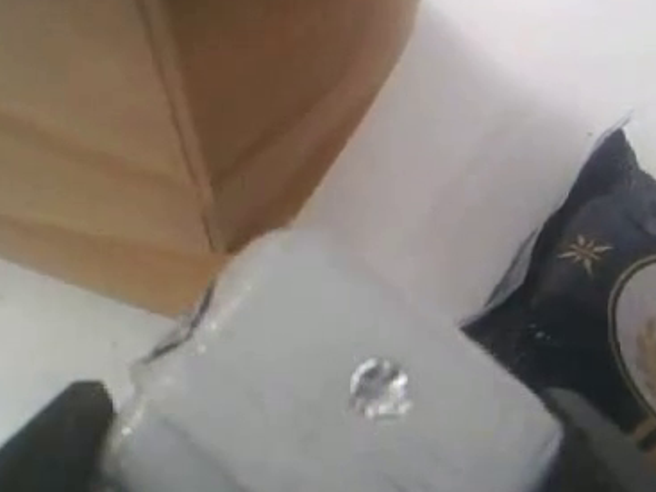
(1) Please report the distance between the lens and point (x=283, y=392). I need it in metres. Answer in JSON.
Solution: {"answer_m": 0.103}
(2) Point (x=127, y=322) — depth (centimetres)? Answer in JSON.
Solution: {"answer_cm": 28.4}
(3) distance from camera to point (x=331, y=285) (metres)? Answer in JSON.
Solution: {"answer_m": 0.106}
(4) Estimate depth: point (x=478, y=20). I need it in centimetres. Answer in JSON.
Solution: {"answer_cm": 31.6}
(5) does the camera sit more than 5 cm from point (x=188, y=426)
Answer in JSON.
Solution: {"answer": true}
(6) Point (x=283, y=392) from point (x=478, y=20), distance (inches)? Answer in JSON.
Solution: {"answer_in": 9.5}
